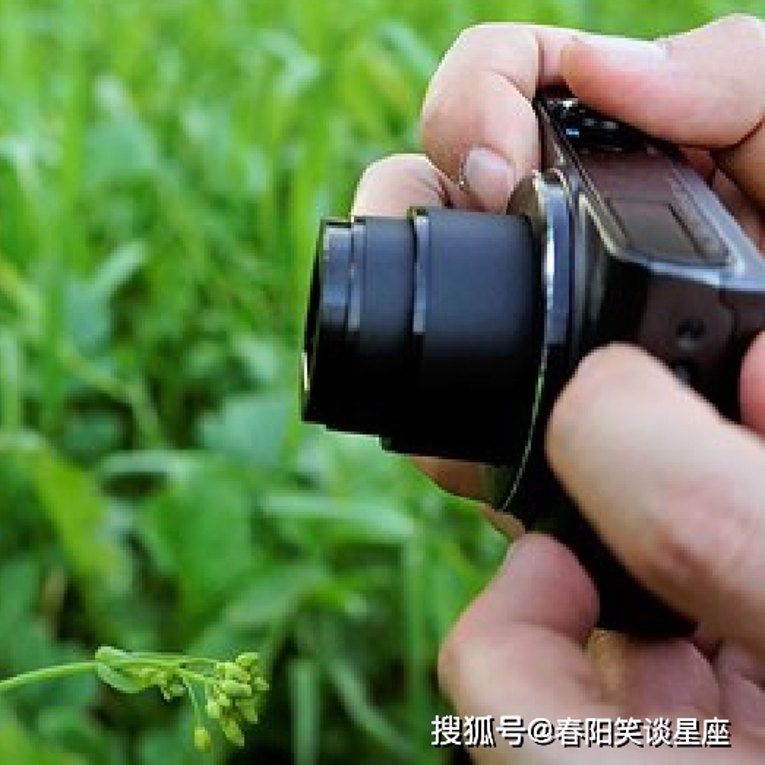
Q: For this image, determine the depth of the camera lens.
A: 18.0in.
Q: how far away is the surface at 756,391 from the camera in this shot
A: 16.2in.
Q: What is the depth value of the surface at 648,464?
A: 15.4in.
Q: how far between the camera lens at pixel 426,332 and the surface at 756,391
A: 2.5in.
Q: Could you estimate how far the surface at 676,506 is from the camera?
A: 15.2in.
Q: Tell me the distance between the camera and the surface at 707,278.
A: 16.4in.
